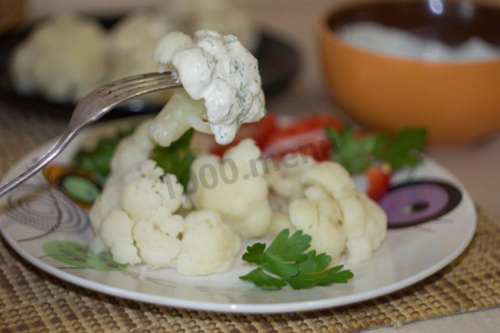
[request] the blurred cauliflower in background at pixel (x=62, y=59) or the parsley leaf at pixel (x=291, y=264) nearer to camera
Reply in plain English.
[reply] The parsley leaf is nearer.
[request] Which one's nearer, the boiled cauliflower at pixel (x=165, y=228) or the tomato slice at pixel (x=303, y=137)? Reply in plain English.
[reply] The boiled cauliflower is nearer the lens.
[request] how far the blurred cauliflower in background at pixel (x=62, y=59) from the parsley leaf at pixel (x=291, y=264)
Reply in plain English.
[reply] Estimated: 10.9 inches.
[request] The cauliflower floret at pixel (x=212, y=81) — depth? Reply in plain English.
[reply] 19.5 inches, roughly.
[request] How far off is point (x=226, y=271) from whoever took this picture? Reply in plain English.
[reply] I'd say 20.2 inches.
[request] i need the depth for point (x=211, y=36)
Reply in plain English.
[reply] It's about 20.0 inches away.
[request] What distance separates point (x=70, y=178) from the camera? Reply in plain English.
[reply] It's 23.1 inches away.
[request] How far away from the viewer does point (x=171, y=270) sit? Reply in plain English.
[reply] Somewhere near 20.2 inches.
